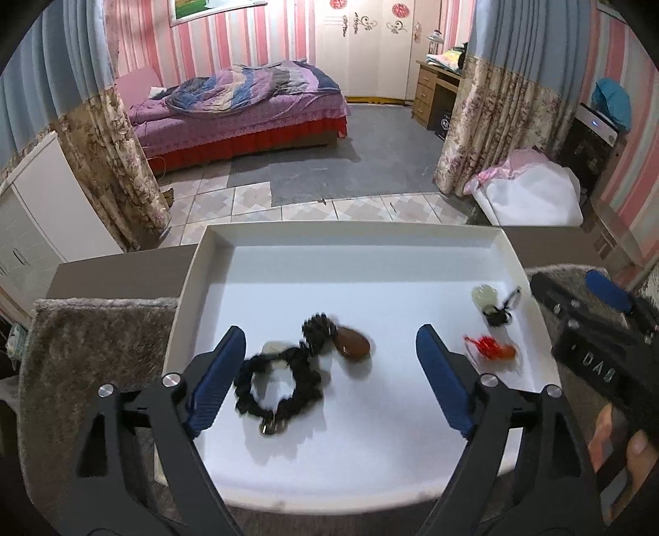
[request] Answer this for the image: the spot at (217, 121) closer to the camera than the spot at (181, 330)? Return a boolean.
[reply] False
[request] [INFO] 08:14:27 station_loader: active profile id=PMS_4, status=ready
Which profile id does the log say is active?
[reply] PMS_4
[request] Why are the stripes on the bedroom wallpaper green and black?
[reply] They aren't; they're pink and white.
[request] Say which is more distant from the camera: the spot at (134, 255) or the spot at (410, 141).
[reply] The spot at (410, 141)
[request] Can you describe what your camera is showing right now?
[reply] My gripper is over a white tray holding a black beaded or braided loop and a few small trinkets, with a bedroom with pink striped walls and a bed in the background.
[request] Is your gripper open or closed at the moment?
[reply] It is open.
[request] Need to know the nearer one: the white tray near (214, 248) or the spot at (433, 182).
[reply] The white tray near (214, 248)
